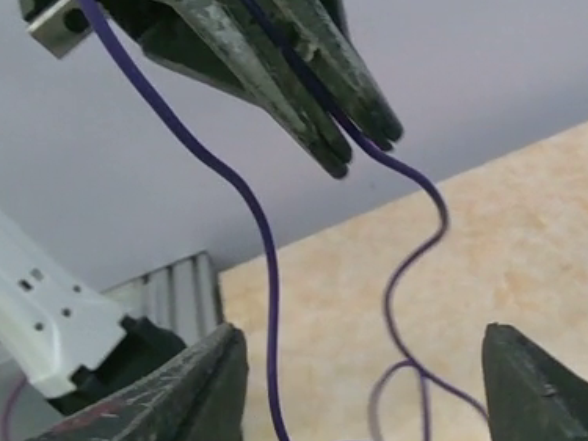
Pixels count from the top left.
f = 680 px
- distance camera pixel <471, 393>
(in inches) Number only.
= 20.2
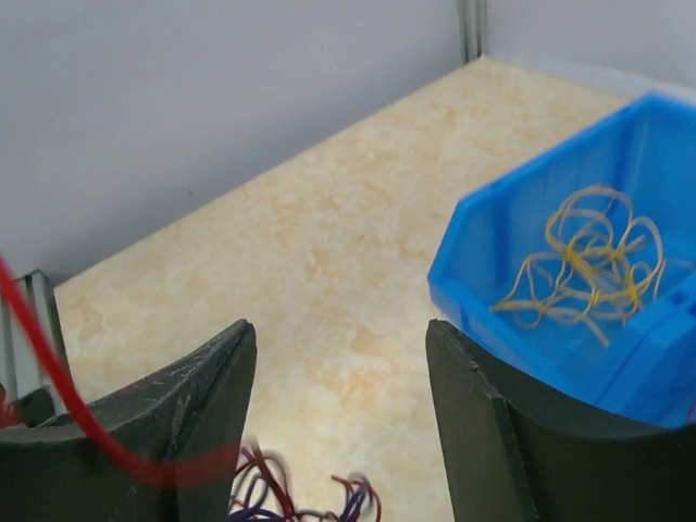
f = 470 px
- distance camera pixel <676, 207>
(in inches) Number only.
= 15.3
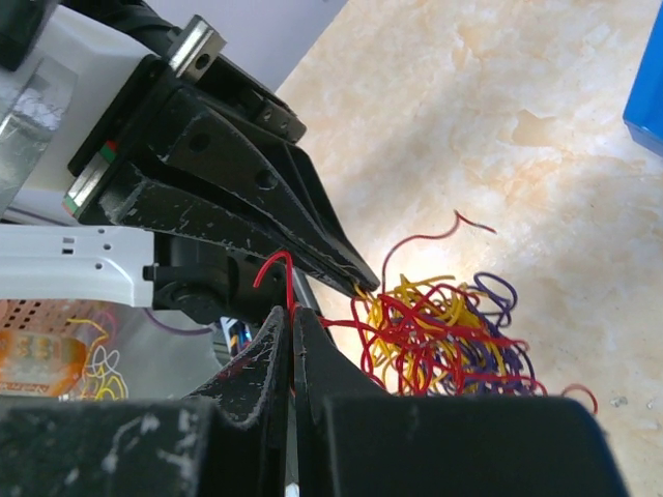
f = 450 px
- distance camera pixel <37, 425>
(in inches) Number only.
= 1.2
